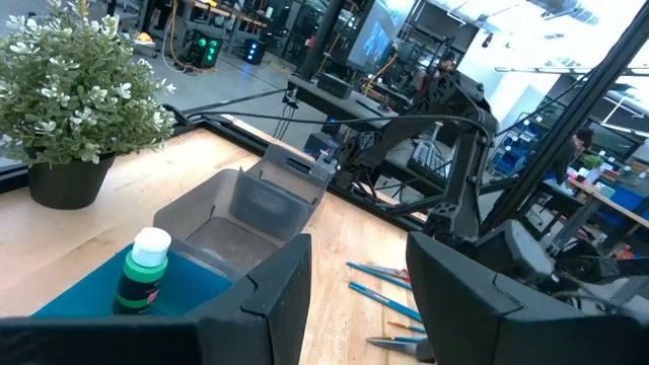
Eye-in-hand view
How far forward until the jaws are level with the teal white-capped bottle?
A) 26.9 cm
B) 13.6 cm
C) 19.1 cm
=> B
Along the direction of approach, how far does the teal tray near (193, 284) lie ahead of the tips?
A) 17.6 cm
B) 8.6 cm
=> A
In the gripper frame, what's the up/down move from the current aim to the teal tray?
A) 14.8 cm up
B) 14.8 cm down
=> B
Shift the hand to face the teal white-capped bottle: how much over and up or down?
A) 16.2 cm to the left, 10.0 cm up
B) 16.2 cm to the right, 10.0 cm down
C) 16.2 cm to the left, 10.0 cm down
D) 16.2 cm to the right, 10.0 cm up
=> C
Which side would I find the teal tray on relative to my fingers, left or right?
A) left
B) right
=> A
